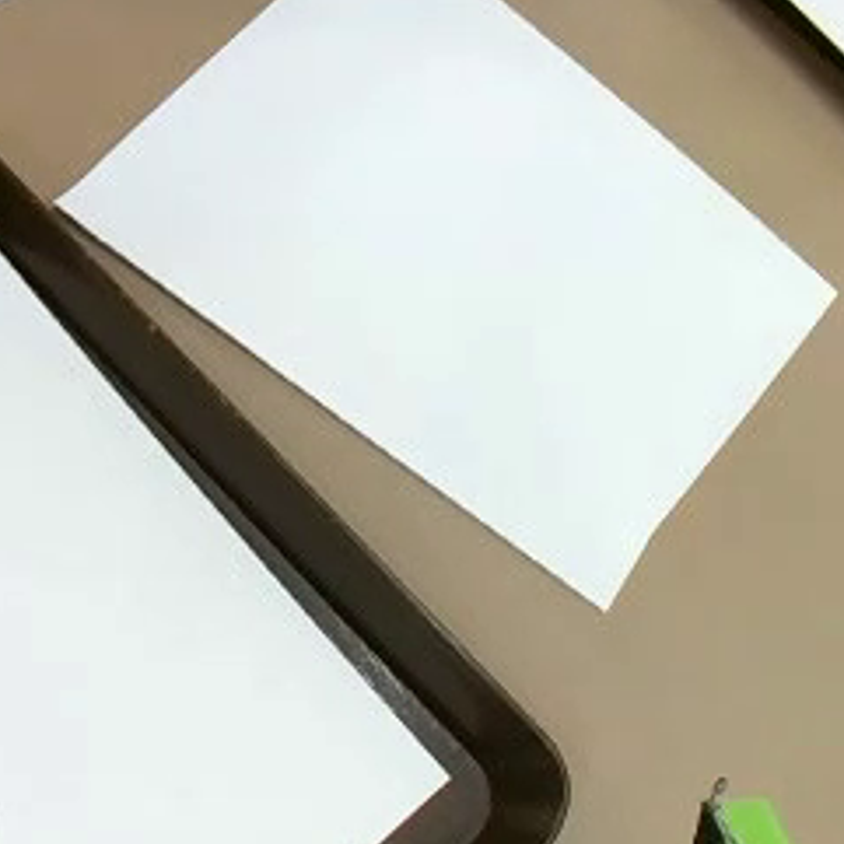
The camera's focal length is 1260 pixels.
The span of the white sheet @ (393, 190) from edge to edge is 302 mm.
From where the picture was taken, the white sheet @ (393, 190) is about 581 mm away.
